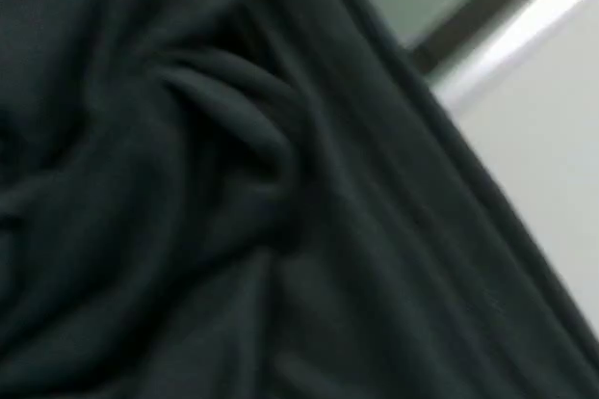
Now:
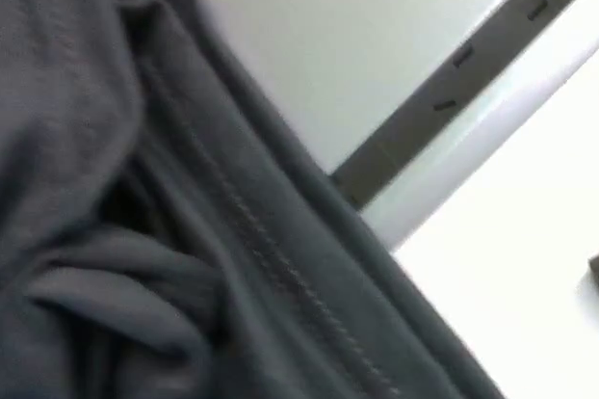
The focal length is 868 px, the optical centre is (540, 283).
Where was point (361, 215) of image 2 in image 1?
[425, 78]
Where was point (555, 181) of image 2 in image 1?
[594, 56]
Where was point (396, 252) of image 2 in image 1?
[453, 113]
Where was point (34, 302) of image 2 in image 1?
[165, 85]
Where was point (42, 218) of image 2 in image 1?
[178, 27]
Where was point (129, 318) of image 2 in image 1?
[236, 119]
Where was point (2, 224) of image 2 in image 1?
[147, 29]
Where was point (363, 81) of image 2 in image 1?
out of view
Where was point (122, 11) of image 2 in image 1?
out of view
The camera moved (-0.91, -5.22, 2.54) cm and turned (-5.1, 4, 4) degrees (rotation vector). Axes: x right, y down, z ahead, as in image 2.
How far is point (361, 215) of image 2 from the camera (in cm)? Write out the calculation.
Same point in image 1: (425, 78)
Lens distortion: small
Without the rotation = (425, 78) rotated by (5.1, -4, -4) degrees = (342, 2)
Disparity in y = 2 − 215 = -213 px
Pixels from centre = 2 − 283 = -281 px
Depth = (focal length × move down − pixels from centre × move ahead) / disparity = (868 × (-5.22) − (-281) × 2.54) / (-213) = (-4530.96 − (-713.74)) / (-213) = -3817.22 / (-213) = 17.9 cm
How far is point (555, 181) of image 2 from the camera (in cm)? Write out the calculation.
Same point in image 1: (594, 56)
Lens distortion: small
Without the rotation = (594, 56) rotated by (5.1, -4, -4) degrees = (515, -30)
Disparity in y = -30 − 181 = -211 px
Pixels from centre = -30 − 283 = -313 px
Depth = (focal length × move down − pixels from centre × move ahead) / disparity = (868 × (-5.22) − (-313) × 2.54) / (-211) = (-4530.96 − (-795.02)) / (-211) = -3735.94 / (-211) = 17.7 cm
